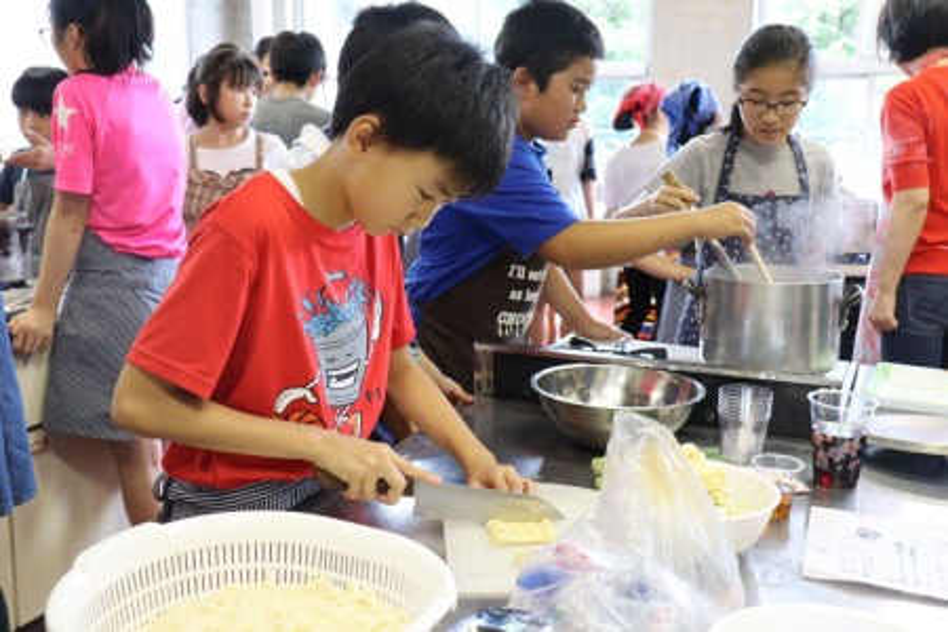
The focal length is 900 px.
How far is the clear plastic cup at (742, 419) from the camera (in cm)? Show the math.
Opposite edges: (745, 383), (745, 465)
Actual size ≈ 11.8 cm
Apparent size = 465 - 383 = 82 px
Depth = focal length · actual size / apparent size = 900 · 11.8 / 82 = 129.5 cm
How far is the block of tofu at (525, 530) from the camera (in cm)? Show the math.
Opposite edges: (488, 532), (557, 531)
Actual size ≈ 7.6 cm
Apparent size = √((557 - 488)² + (532 - 531)²) = 69 px
Depth = focal length · actual size / apparent size = 900 · 7.6 / 69 = 99.1 cm
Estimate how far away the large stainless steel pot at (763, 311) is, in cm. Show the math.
Opposite edges: (698, 317), (844, 317)
Actual size ≈ 22.7 cm
Apparent size = 844 - 698 = 146 px
Depth = focal length · actual size / apparent size = 900 · 22.7 / 146 = 139.9 cm
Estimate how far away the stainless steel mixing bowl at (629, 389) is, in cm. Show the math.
Opposite edges: (530, 387), (705, 392)
Actual size ≈ 28.3 cm
Apparent size = √((705 - 530)² + (392 - 387)²) = 175 px
Depth = focal length · actual size / apparent size = 900 · 28.3 / 175 = 145.5 cm
